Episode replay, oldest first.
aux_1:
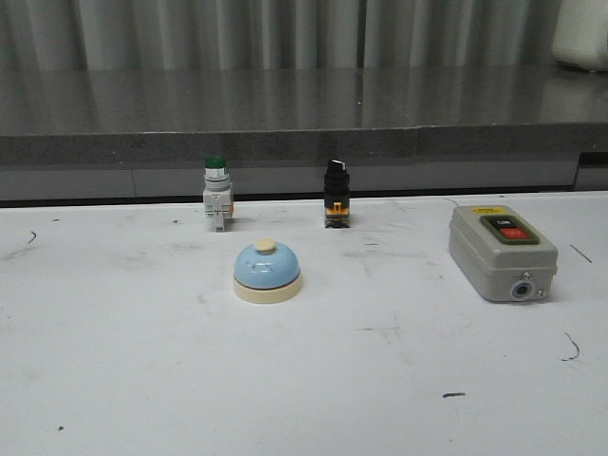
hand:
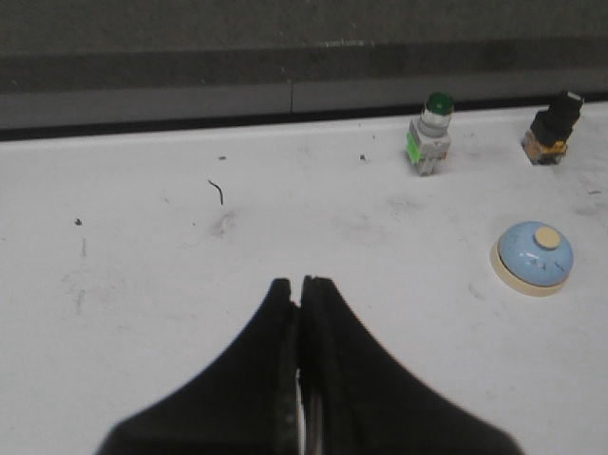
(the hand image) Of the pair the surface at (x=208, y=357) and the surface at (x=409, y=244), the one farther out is the surface at (x=409, y=244).
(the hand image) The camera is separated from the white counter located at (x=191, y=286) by 38.2 cm.
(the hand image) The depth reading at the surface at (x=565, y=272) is 38.0 cm.
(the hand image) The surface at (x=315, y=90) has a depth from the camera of 49.6 cm.
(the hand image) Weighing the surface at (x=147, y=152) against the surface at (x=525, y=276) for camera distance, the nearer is the surface at (x=525, y=276).
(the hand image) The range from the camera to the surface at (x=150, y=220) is 42.1 cm.
